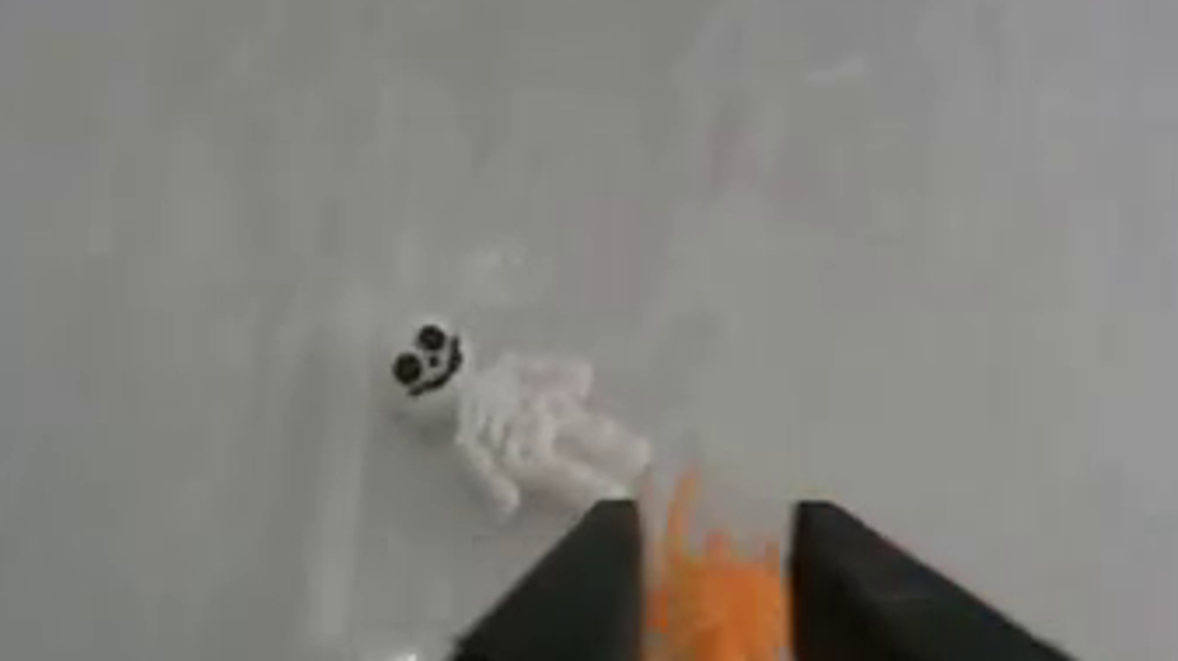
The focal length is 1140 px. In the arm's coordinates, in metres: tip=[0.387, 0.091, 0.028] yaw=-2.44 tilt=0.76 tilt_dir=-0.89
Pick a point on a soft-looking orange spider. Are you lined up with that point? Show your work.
Soft-looking orange spider: pixel (721, 592)
Spot straight below the gripper: (709, 633)
Offset right in the picture ≈ 0.002 m
Offset up in the picture ≈ 0.005 m
Picture right, in the arm's axes = (cos(yaw), sin(yaw)) = (cos(-2.44), sin(-2.44)) = (-0.764, -0.645)
Picture up, in the arm's axes = (-sin(yaw), cos(yaw)) = (0.645, -0.764)
Move = offset right * picture right + offset up * picture up = 0.002 * (-0.764, -0.645) + 0.005 * (0.645, -0.764) = (0.002, -0.005) m
New position = tip + move = (0.387, 0.091) + (0.002, -0.005) = (0.389, 0.086) m
Distance to move = sqrt(0.002^2 + (-0.005)^2) = 0.005 m
Lined up (within 0.02 m)? 0.005 < 0.02, so yes
